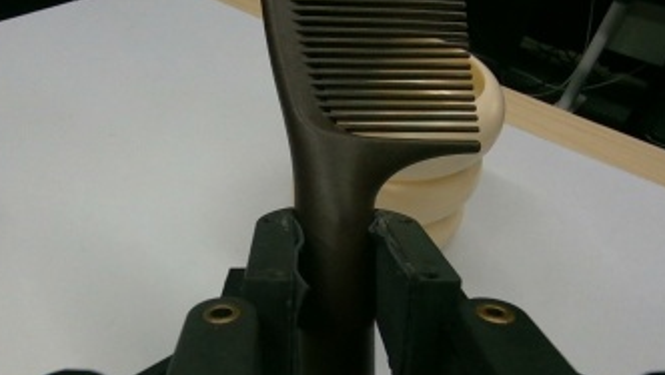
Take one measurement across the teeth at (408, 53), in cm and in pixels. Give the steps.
True size ≈ 3.3 cm
Endpoints: (307, 64), (466, 48)
Size in the image = sqrt((466 - 307)^2 + (64 - 48)^2) = 160 px
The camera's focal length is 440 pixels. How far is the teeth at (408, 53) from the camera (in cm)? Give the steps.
Distance from the camera = focal length * true size / size in the image = 440 * 3.3 / 160 = 9.1 cm
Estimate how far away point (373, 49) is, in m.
0.087
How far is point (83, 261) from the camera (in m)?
0.246
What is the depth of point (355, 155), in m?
0.082
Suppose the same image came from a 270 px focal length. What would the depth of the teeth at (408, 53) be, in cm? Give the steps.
Distance from the camera = focal length * true size / size in the image = 270 * 3.3 / 160 = 5.6 cm
